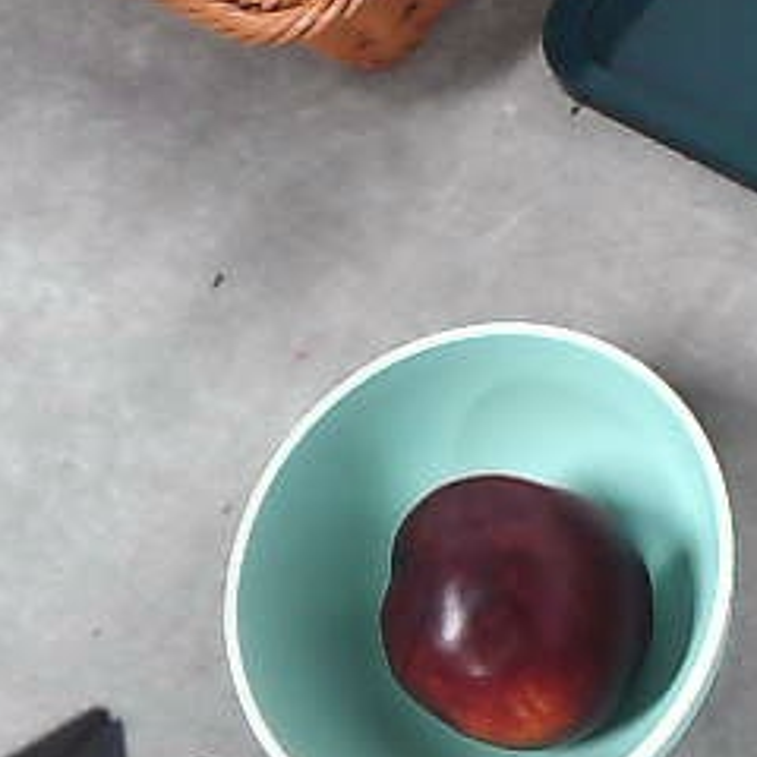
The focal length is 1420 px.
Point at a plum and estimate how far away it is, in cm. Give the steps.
Pixel: (512, 607)
Opposite edges: (393, 580), (646, 649)
Span in the image = √((646 - 393)² + (649 - 580)²) = 262 px
True span ≈ 6.1 cm
Distance = focal length × true span / span in the image = 1420 × 6.1 / 262 = 33.1 cm
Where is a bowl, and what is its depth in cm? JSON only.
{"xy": [291, 509], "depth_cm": 35.8}
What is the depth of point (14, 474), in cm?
43.4
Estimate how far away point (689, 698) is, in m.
0.302
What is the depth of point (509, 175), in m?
0.424
